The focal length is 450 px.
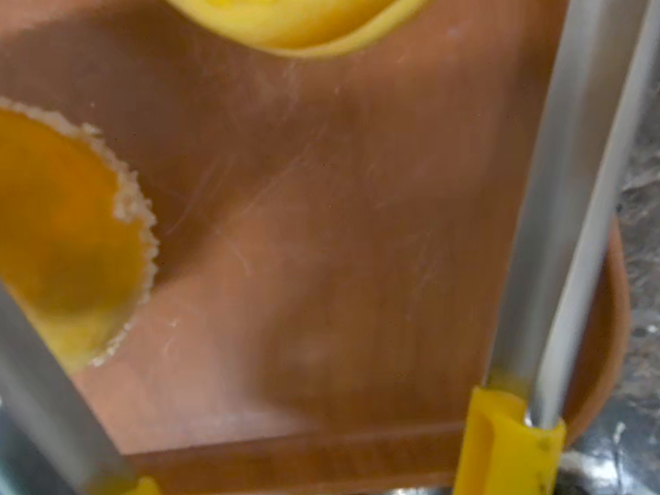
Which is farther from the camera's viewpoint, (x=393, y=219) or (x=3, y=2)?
(x=3, y=2)

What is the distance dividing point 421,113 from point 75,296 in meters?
0.086

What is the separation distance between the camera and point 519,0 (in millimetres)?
104

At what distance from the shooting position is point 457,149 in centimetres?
10.9

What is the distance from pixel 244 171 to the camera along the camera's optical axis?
122mm

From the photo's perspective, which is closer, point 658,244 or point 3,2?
point 658,244

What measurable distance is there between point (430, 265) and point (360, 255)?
0.018m

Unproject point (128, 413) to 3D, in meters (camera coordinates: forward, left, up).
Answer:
(0.136, 0.059, -0.046)

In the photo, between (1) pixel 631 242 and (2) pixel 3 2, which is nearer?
(1) pixel 631 242

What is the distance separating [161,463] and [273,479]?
36mm

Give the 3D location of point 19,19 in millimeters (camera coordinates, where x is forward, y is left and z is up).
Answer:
(135, 88, 61)

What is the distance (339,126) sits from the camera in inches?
4.54

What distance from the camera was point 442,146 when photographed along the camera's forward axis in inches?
4.33

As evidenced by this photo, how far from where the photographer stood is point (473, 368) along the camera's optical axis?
0.367ft

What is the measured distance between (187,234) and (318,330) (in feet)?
0.144

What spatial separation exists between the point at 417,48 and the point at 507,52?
0.069 feet

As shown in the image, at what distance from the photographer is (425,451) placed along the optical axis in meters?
0.115

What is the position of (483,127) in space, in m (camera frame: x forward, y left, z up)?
(0.108, -0.037, 0.027)

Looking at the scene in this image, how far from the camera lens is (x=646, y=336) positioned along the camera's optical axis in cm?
10.3

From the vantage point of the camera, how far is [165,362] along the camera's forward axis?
0.132 meters

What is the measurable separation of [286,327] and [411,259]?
3.8 cm
